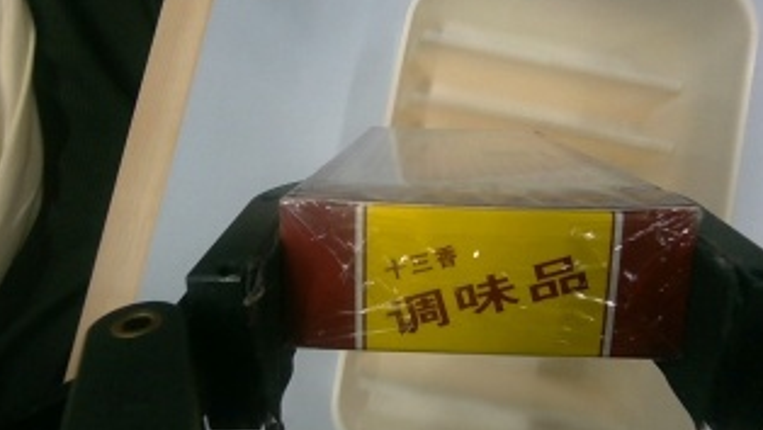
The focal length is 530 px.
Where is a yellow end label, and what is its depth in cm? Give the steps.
Pixel: (484, 283)
Opposite edges: (366, 276), (608, 283)
Span in pixels = sqrt((608 - 366)**2 + (283 - 276)**2) = 242 px
True span ~ 3.1 cm
Distance from the camera = focal length * true span / span in pixels = 530 * 3.1 / 242 = 6.8 cm
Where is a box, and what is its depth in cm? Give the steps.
Pixel: (477, 244)
Opposite edges: (282, 235), (692, 247)
Span in pixels = sqrt((692 - 282)**2 + (247 - 235)**2) = 410 px
True span ~ 5.4 cm
Distance from the camera = focal length * true span / span in pixels = 530 * 5.4 / 410 = 7.0 cm
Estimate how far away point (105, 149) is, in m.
0.32
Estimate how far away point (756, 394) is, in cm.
6.8
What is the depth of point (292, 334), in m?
0.07
